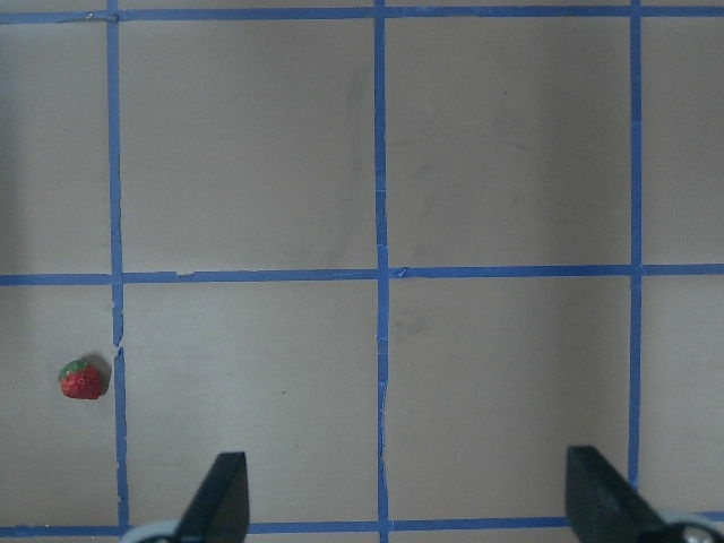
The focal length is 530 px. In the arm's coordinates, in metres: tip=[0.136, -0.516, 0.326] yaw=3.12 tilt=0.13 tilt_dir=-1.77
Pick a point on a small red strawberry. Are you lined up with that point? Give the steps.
Small red strawberry: pixel (82, 381)
Where the gripper would land: (372, 344)
Offset right in the image ≈ -0.259 m
Offset up in the image ≈ -0.025 m
Image right, in the arm's axes = (cos(yaw), sin(yaw)) = (cos(3.12), sin(3.12)) = (-1.000, 0.022)
Image up, in the arm's axes = (-sin(yaw), cos(yaw)) = (-0.022, -1.000)
Move = offset right · image right + offset up · image up = -0.259 · (-1.000, 0.022) + (-0.025) · (-0.022, -1.000) = (0.260, 0.019) m
New position = tip + move = (0.136, -0.516) + (0.260, 0.019) = (0.396, -0.497) m
Distance to move = √(0.260² + 0.019²) = 0.261 m
Lined up (within 0.02 m)? 0.261 ≥ 0.02, so no
